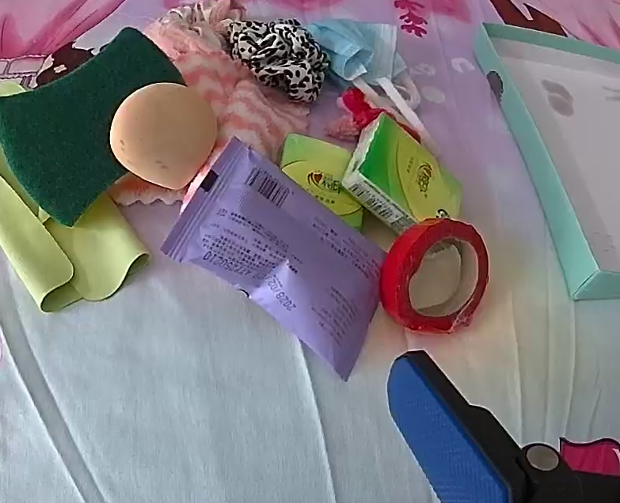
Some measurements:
The camera is separated from the sponge at (64, 127) by 20.8 centimeters.
The depth of pixel (29, 43) exceeds that of pixel (419, 136) by 4.3 centimeters.
The actual distance between the sponge at (64, 127) and pixel (418, 276) is close to 19.5 centimeters.
Seen from the camera, pixel (403, 350) lies at a depth of 23.0 centimeters.
